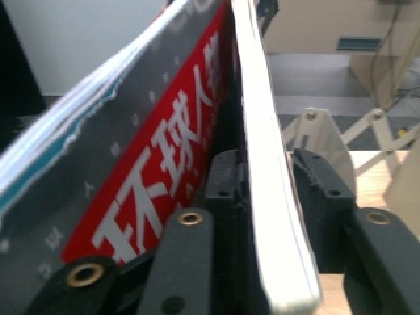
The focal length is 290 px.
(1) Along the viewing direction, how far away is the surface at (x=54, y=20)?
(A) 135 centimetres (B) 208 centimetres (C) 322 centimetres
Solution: A
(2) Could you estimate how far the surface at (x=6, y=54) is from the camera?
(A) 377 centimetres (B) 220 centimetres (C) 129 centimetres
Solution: C
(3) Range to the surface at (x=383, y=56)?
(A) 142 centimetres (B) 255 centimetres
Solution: A
